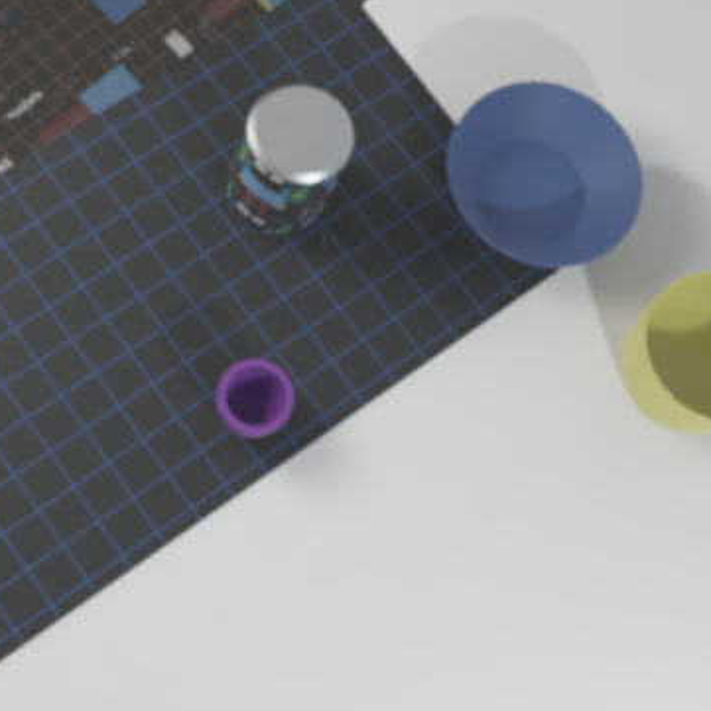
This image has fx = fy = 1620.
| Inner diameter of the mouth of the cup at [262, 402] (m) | 0.04 metres |
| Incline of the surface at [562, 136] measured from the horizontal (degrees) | 49 degrees |
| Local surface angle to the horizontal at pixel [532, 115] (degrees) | 50 degrees |
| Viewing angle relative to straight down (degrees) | 21 degrees |
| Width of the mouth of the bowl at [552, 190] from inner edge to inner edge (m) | 0.15 metres |
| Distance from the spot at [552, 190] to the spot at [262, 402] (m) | 0.29 metres |
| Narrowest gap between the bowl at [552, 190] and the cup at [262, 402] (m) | 0.18 metres |
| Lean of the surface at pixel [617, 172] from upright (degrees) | 39 degrees |
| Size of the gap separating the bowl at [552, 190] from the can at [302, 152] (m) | 0.09 metres |
